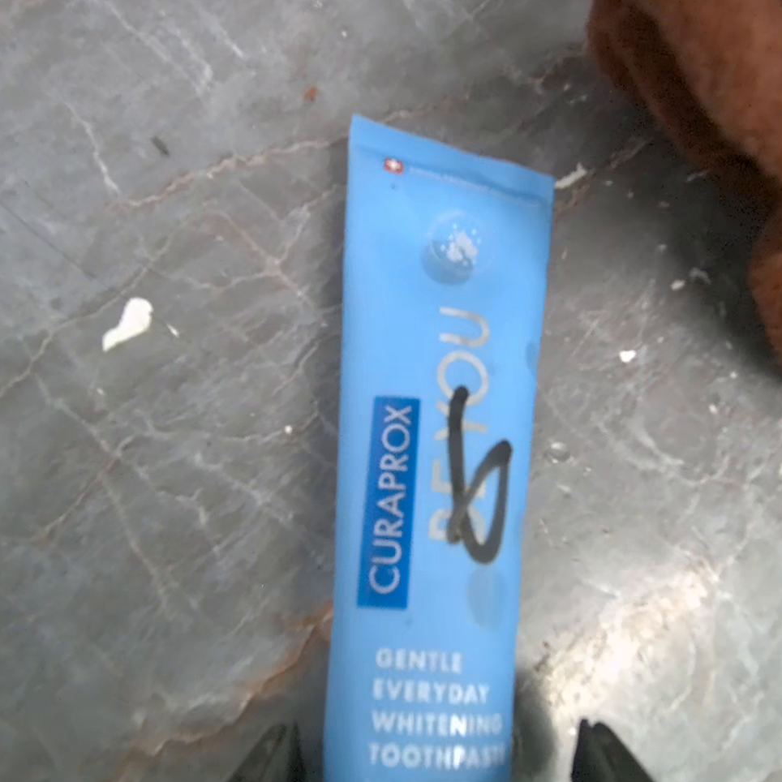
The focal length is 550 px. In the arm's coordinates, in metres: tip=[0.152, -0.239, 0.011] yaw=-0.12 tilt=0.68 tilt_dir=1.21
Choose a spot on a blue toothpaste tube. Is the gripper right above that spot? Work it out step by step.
Blue toothpaste tube: pixel (427, 494)
Going straight down, the gripper lands at: (436, 747)
Offset right in the picture ~ -0.004 m
Offset up in the picture ~ 0.040 m
Picture right, in the arm's axes = (cos(yaw), sin(yaw)) = (cos(-0.12), sin(-0.12)) = (0.993, -0.120)
Picture up, in the arm's axes = (-sin(yaw), cos(yaw)) = (0.120, 0.993)
Move = offset right * picture right + offset up * picture up = -0.004 * (0.993, -0.120) + 0.040 * (0.120, 0.993) = (0.001, 0.040) m
Goal = tip + move = (0.152, -0.239) + (0.001, 0.040) = (0.153, -0.199) m
Distance to move = sqrt(0.001**2 + 0.040**2) = 0.040 m
Lined up (within 0.02 m)? 0.040 >= 0.02, so no
